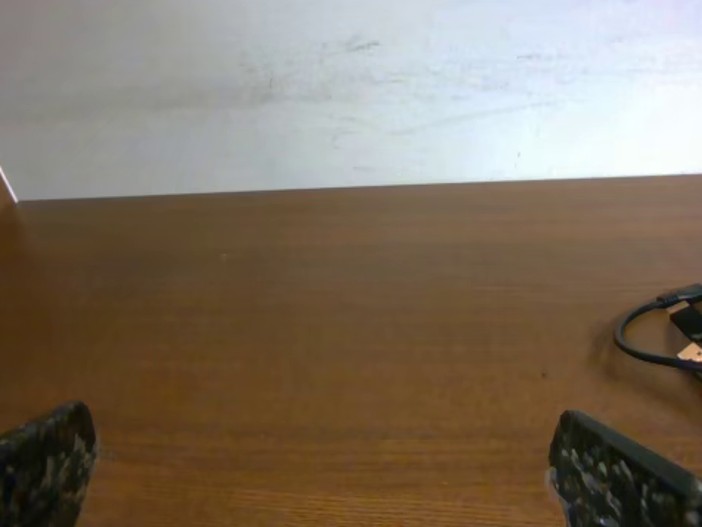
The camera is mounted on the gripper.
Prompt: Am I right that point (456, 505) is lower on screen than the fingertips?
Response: Yes.

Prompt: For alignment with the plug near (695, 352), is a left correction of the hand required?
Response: No.

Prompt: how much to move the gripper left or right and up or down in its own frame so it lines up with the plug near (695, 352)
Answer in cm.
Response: 25.0 cm right / 12.6 cm down.

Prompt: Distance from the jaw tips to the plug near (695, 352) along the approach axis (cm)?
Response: 19.6 cm.

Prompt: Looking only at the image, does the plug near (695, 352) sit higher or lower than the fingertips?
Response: Higher.

